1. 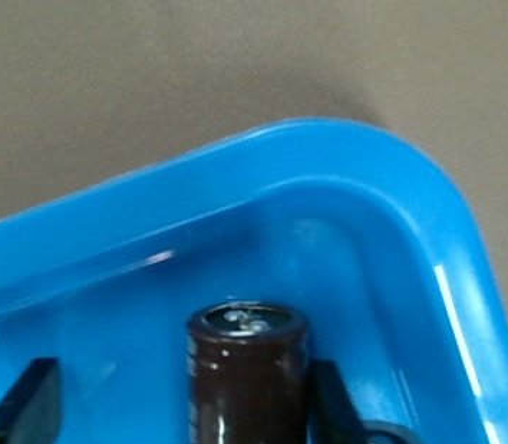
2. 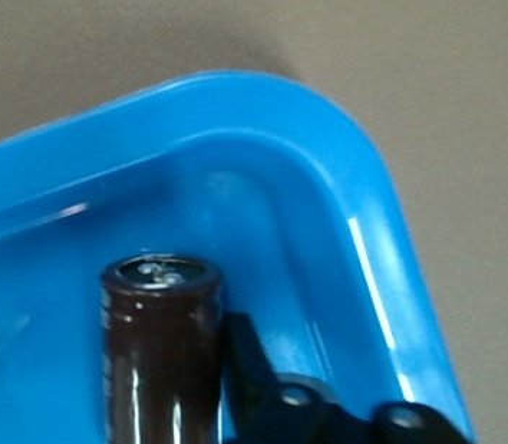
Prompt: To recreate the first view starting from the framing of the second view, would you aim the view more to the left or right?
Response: Left

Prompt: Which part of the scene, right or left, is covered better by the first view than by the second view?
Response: Left

